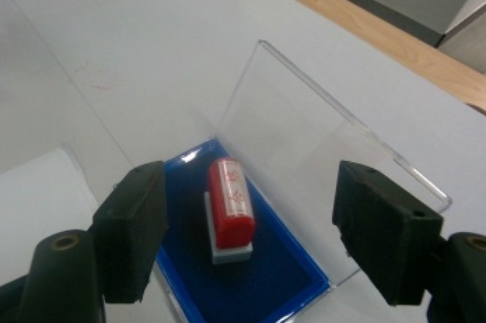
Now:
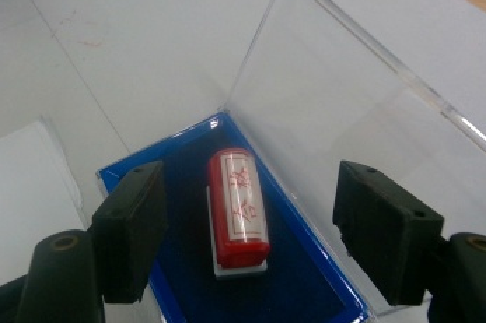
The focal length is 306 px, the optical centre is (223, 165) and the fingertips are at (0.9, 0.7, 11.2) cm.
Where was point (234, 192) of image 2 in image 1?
[229, 185]
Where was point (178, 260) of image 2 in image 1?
[183, 252]
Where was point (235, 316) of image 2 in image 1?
[229, 292]
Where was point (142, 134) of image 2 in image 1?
[147, 158]
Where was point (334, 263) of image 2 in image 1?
[302, 248]
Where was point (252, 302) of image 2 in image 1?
[242, 281]
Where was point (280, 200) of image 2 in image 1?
[261, 204]
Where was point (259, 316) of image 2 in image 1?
[248, 291]
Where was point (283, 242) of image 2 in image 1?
[263, 235]
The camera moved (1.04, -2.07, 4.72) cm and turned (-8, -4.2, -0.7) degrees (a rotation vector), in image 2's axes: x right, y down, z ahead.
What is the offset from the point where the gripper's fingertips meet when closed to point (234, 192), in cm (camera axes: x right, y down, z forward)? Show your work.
Same point in image 1: (229, 185)
Lens distortion: small
Corrected for the turn = (229, 185) rotated by (8, 4.2, 0.7) degrees = (252, 142)
Disparity in y = 142 − 192 = -50 px
Pixels from centre = 142 − 165 = -23 px
Depth = (focal length × move down − pixels from centre × move ahead) ÷ disparity = (306 × (-2.07) − (-23) × 4.72) ÷ (-50) = (-633.42 − (-108.56)) ÷ (-50) = -524.86 ÷ (-50) = 10.5 cm
Right of the camera = (x − centre x) × depth ÷ focal length = (234 − 223) × 10.5 ÷ 306 = 0.4 cm
Down from the camera = (y − centre y) × depth ÷ focal length = (192 − 165) × 10.5 ÷ 306 = 0.9 cm
Offset = (right, down, depth) − fingertips = (0.4, 0.9, 10.5) − (0.9, 0.7, 11.2) = (-0.5, 0.2, -0.7) cm
Between the fingers? yes
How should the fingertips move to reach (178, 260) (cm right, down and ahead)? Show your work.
Same point in image 1: (183, 252)
Lens distortion: small
Corrected for the turn = (183, 252) rotated by (8, 4.2, 0.7) degrees = (206, 207)
Disparity in y = 207 − 260 = -53 px
Pixels from centre = 207 − 165 = 42 px
Depth = (focal length × move down − pixels from centre × move ahead) ÷ disparity = (306 × (-2.07) − 42 × 4.72) ÷ (-53) = (-633.42 − 198.24) ÷ (-53) = -831.66 ÷ (-53) = 15.7 cm
Right of the camera = (x − centre x) × depth ÷ focal length = (178 − 223) × 15.7 ÷ 306 = -2.3 cm
Down from the camera = (y − centre y) × depth ÷ focal length = (260 − 165) × 15.7 ÷ 306 = 4.9 cm
Offset = (right, down, depth) − fingertips = (-2.3, 4.9, 15.7) − (0.9, 0.7, 11.2) = (-3.2, 4.2, 4.5) cm
Between the fingers? no
